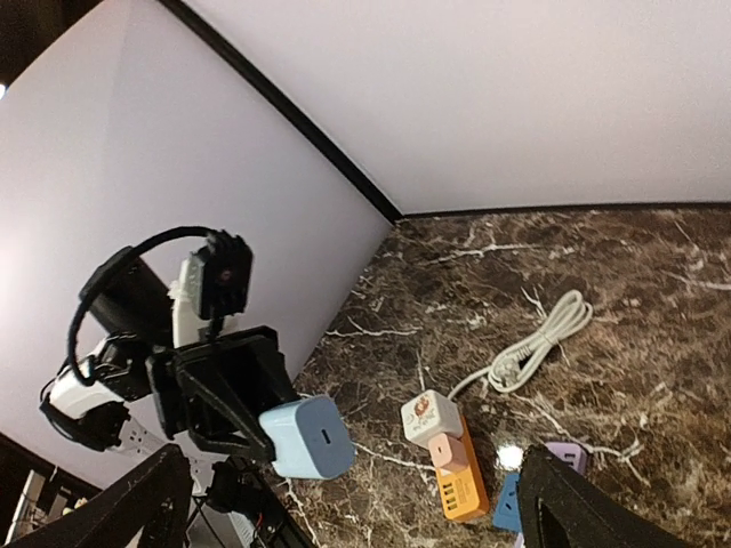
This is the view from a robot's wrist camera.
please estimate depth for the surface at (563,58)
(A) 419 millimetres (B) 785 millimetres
A
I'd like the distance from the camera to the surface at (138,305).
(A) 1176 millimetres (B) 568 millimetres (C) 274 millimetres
C
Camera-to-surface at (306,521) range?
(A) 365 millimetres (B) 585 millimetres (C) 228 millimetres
B
